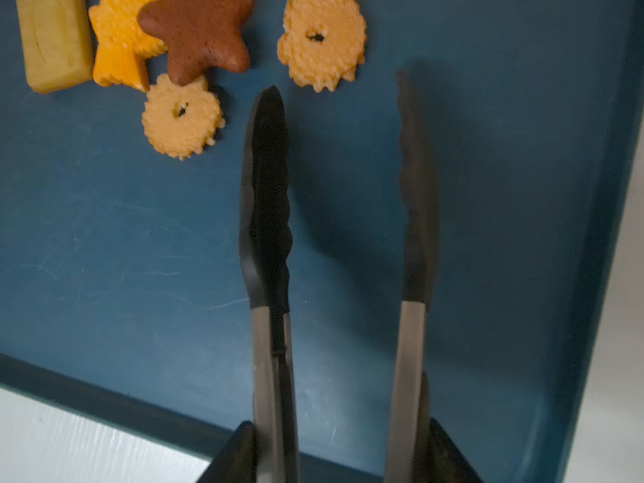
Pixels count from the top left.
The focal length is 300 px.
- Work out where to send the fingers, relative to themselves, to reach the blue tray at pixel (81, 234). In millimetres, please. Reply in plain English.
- 137 mm to the left, 30 mm up and 89 mm forward from the fingertips.
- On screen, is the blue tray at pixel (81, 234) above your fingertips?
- Yes.
